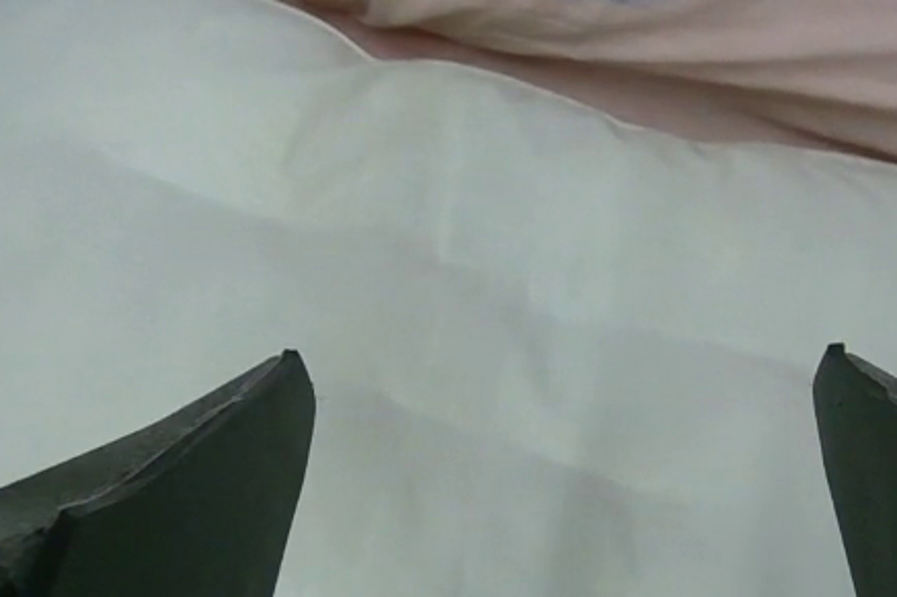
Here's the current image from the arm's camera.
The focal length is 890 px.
Left/right offset of the pillow at (150, 193) with respect to the end effector? Round it. Reply in plain English.

Lining my fingers up with the pillow at (150, 193) takes a sideways move of 14 centimetres left.

How far ahead along the tool axis is the pillow at (150, 193) from the TCP? Round it. Reply in plain English.

Looking down the gripper's axis, the fingertips are behind the pillow at (150, 193) by 12 centimetres.

